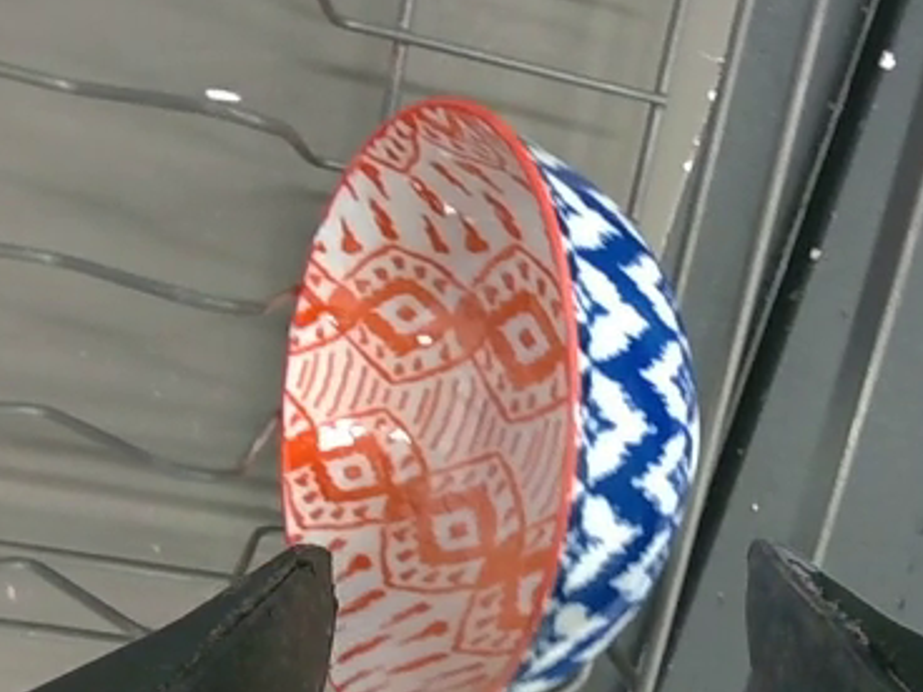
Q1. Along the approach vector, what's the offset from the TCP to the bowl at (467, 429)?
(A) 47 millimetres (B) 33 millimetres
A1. (A)

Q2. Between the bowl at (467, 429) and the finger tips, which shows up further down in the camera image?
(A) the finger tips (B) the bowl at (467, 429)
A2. (A)

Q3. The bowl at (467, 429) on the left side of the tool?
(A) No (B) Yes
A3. (B)

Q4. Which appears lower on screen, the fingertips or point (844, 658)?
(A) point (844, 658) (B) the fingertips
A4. (A)

